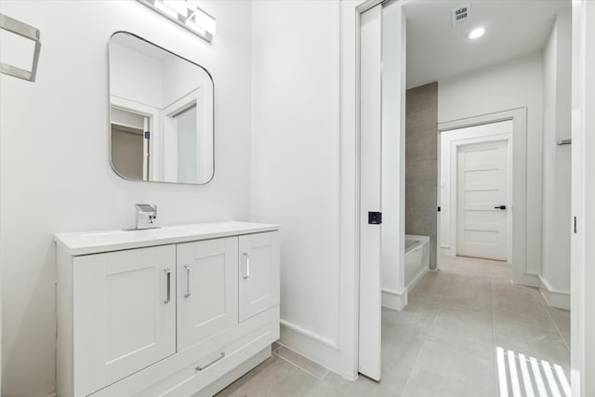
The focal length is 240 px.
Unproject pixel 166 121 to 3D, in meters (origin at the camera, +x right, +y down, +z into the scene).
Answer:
(-0.78, -0.46, 1.44)

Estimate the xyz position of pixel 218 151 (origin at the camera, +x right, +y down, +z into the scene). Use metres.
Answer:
(-0.55, -0.33, 1.69)

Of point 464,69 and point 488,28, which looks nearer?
point 488,28

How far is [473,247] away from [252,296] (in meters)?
4.60

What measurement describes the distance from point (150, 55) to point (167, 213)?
2.94ft

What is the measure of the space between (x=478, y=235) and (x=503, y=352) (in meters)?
3.39

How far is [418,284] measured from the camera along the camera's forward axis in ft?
9.46

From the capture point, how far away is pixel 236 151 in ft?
5.90

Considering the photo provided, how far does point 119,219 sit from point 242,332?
0.85m

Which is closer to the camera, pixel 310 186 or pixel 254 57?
pixel 310 186

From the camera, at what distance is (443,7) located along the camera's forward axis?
7.45 ft

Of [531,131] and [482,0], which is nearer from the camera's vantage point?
[482,0]

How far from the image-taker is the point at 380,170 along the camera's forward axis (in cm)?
130

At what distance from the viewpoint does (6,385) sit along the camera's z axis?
970mm

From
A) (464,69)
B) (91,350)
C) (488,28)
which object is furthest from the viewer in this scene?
(464,69)

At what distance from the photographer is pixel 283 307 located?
1.70 metres

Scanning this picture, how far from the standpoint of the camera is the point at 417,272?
3.03m

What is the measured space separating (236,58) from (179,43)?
0.42 metres

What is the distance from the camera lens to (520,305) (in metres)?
2.28

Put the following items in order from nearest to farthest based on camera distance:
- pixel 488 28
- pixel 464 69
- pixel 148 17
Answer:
pixel 148 17 → pixel 488 28 → pixel 464 69

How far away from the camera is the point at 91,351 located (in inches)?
31.5

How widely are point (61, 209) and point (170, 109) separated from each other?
75 cm

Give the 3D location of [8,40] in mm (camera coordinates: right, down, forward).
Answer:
(-1174, -643, 985)
